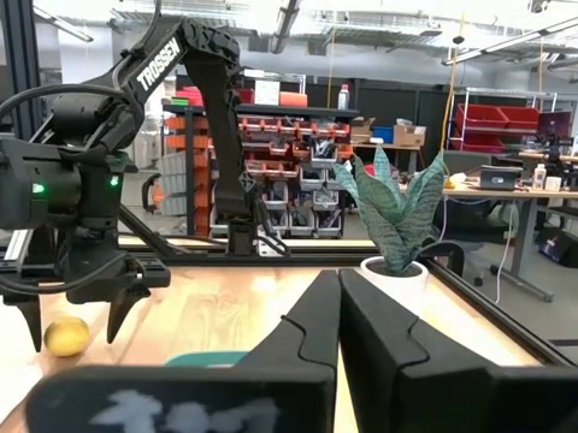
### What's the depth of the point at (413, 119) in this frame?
The point at (413, 119) sits about 4728mm away.

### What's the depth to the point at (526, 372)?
Roughly 34mm.

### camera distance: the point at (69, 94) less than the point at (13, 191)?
No.

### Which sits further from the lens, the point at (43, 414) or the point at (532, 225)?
Looks like the point at (532, 225).

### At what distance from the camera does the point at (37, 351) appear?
Maybe 427mm.

